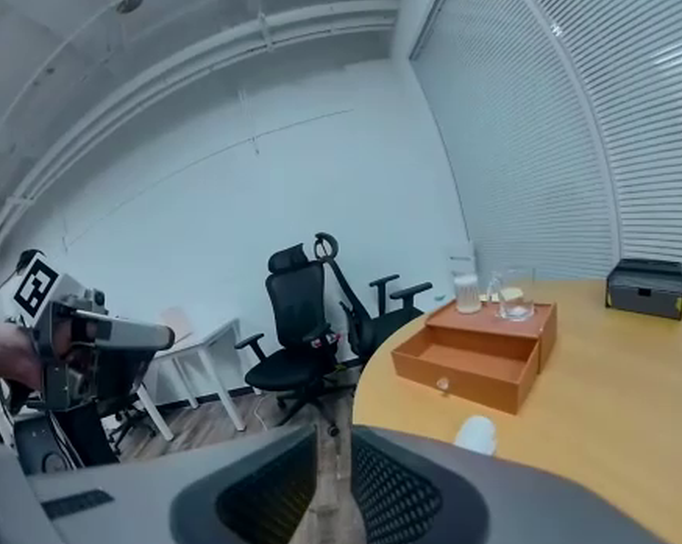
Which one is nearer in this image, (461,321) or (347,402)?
(461,321)

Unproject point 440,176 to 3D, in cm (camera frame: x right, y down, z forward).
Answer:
(78.3, -77.0, 177.5)

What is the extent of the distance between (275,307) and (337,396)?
0.81 m

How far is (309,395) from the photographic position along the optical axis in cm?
143.5

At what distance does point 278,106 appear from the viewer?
71.56 inches

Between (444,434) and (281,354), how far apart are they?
1.46m

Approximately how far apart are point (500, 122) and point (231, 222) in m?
1.94

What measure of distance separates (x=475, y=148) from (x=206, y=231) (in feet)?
6.79

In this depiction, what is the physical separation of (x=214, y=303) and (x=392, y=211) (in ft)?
5.45

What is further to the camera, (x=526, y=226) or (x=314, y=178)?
(x=314, y=178)

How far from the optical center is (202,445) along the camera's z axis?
4.252ft

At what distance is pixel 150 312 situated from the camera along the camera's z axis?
1866 millimetres

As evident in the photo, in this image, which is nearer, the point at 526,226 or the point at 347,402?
the point at 526,226

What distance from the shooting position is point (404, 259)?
1.85 m

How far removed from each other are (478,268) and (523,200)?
2.239 feet

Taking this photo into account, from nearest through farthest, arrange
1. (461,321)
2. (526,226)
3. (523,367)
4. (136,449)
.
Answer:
(523,367)
(461,321)
(526,226)
(136,449)

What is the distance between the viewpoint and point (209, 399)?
1927 mm

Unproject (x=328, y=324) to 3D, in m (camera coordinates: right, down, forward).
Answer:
(-0.073, 0.308, 1.343)

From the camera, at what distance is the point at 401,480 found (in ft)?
0.21

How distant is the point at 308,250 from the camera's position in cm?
162.2

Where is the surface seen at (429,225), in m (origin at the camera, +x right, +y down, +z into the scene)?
(0.701, -0.382, 1.823)

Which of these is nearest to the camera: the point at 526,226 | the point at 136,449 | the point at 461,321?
the point at 461,321

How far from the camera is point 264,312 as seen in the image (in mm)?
1883
